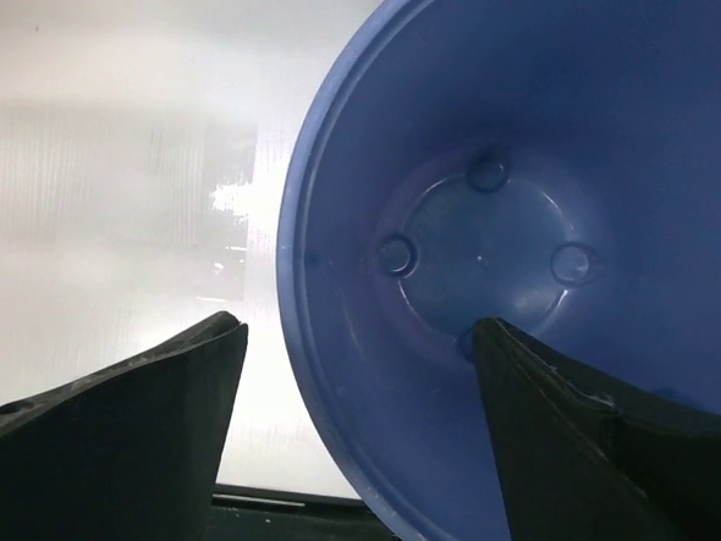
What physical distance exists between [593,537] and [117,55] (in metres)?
0.506

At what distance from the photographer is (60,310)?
44.4 cm

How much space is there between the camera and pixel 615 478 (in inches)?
2.62

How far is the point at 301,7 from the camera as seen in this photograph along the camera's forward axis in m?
0.428

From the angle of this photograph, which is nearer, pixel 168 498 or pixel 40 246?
pixel 168 498

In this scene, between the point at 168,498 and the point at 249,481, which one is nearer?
the point at 168,498

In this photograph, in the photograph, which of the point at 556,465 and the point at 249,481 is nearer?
the point at 556,465

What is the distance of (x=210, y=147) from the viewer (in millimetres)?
435

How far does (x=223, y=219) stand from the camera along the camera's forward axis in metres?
0.437

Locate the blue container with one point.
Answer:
[490, 156]

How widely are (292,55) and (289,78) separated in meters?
0.021

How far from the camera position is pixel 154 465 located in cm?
8.9

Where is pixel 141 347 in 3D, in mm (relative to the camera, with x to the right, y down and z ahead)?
(-202, 71, 443)

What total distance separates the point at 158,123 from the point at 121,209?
0.280ft

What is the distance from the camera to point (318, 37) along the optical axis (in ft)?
1.406

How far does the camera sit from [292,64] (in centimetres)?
43.0

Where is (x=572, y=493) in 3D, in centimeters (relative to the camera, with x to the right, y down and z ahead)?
(3.6, 3.8, 8.0)
